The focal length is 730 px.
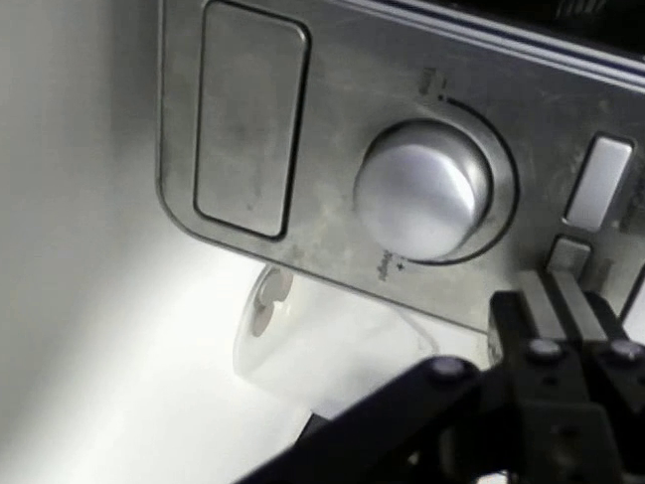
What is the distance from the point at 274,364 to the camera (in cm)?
36.5

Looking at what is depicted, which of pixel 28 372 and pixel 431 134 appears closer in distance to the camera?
pixel 431 134

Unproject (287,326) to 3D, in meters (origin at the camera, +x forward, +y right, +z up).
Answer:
(0.360, -0.016, -0.041)

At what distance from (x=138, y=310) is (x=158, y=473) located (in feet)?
0.335

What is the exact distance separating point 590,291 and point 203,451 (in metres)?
0.258

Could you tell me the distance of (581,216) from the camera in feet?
0.509

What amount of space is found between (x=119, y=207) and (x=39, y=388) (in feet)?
0.178

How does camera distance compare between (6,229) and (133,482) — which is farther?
(133,482)

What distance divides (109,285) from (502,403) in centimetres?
14.5

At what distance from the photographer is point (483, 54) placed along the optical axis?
0.150m

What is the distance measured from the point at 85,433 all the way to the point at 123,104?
110 mm

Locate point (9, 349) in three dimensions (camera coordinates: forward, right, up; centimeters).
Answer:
(19.6, -7.7, -2.7)

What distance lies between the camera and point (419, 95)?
0.522 feet

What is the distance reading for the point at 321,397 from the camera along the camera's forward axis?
1.144ft

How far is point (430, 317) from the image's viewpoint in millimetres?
184

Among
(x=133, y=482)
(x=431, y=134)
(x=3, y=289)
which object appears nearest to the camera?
(x=431, y=134)

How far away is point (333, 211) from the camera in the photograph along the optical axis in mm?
181

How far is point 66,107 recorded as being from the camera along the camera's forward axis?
0.184 metres

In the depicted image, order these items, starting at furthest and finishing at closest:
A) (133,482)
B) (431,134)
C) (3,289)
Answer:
(133,482) → (3,289) → (431,134)

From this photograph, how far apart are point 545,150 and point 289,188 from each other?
6.4 cm

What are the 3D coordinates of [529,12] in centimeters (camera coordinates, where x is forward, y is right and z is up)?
(14.3, 4.2, 4.7)

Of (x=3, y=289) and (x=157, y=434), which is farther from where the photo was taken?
(x=157, y=434)

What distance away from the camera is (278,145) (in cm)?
17.9
